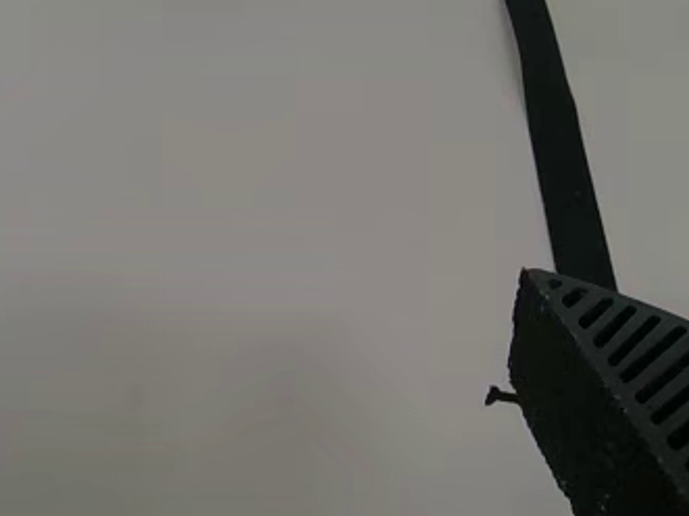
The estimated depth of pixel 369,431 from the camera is 11.8 inches.
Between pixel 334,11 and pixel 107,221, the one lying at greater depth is pixel 334,11.
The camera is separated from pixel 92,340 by 12.6 inches.
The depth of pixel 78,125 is 15.6 inches.
